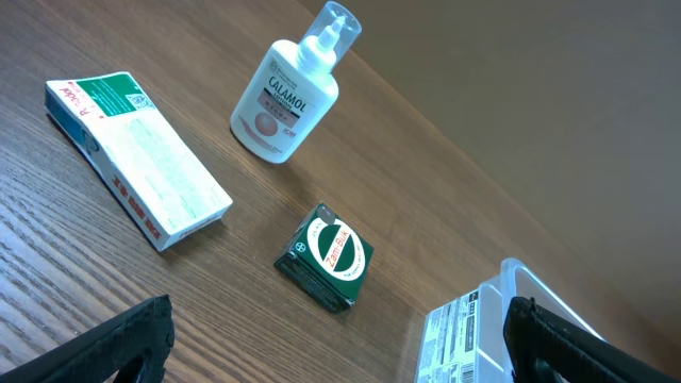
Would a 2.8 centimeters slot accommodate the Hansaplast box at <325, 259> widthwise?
no
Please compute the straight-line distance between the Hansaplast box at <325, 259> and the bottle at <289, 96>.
12.4 centimeters
